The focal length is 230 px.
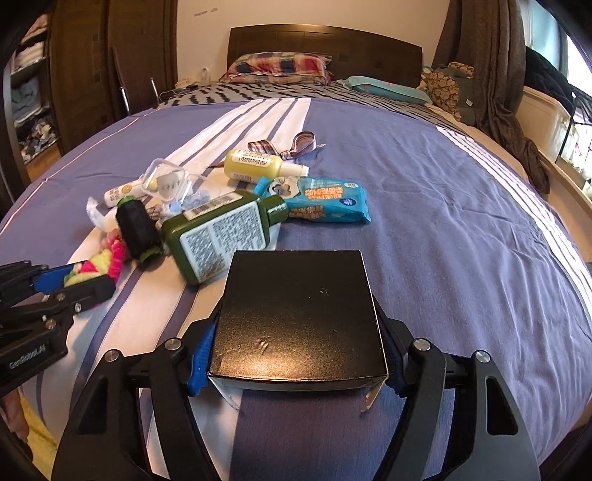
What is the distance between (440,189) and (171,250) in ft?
1.00

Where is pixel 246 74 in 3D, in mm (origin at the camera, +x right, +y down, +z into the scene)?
(-300, -1040, 1101)

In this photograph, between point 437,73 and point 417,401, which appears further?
point 437,73

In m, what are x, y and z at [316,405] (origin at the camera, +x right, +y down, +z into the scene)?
(0.010, 0.072, 0.083)

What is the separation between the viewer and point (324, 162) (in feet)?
0.88

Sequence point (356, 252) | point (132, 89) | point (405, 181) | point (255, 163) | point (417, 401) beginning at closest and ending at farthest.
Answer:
point (417, 401) < point (356, 252) < point (255, 163) < point (405, 181) < point (132, 89)

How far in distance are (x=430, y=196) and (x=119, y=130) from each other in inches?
31.04

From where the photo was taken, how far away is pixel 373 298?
0.334 feet

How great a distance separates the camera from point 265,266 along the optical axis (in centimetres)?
11.2

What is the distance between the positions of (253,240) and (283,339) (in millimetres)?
76

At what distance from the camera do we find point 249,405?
82 millimetres

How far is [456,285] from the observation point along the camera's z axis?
0.431ft

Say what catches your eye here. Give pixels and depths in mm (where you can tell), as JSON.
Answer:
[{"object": "black thread spool", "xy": [139, 231]}, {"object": "ribbon", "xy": [295, 148], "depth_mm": 257}, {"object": "bed", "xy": [444, 241], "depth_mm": 166}, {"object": "clear plastic case", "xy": [165, 181]}, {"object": "crinkly blue packet", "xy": [326, 202], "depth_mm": 175}, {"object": "flat black box", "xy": [300, 318], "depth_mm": 90}]

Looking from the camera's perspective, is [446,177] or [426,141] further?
[426,141]

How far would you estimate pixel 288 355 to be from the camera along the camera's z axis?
0.253 feet

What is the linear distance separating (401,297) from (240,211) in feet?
0.36

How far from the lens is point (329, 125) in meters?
0.40

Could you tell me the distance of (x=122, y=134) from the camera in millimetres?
436
